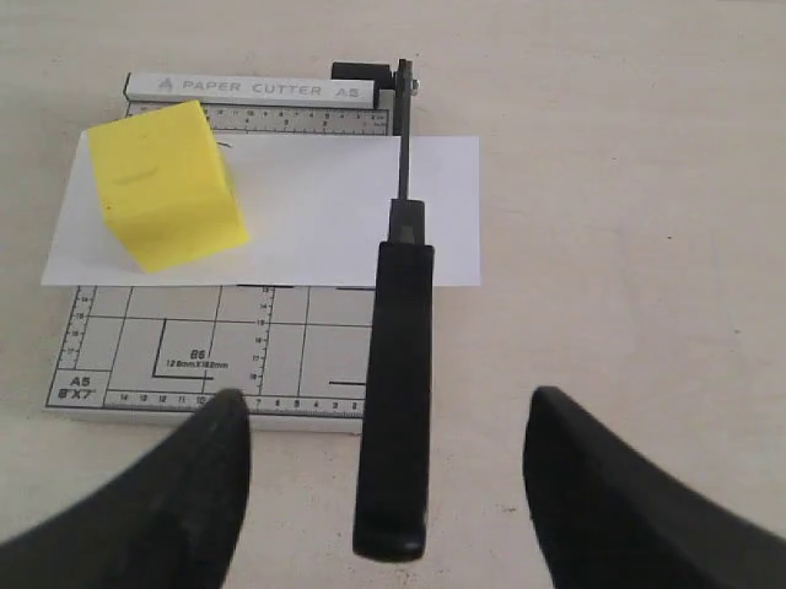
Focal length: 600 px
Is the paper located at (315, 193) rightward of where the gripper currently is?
no
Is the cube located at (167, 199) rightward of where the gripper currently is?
no
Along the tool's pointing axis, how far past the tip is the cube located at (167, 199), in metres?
0.197 m
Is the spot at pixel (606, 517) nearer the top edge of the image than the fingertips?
no
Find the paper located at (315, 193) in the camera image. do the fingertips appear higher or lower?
lower
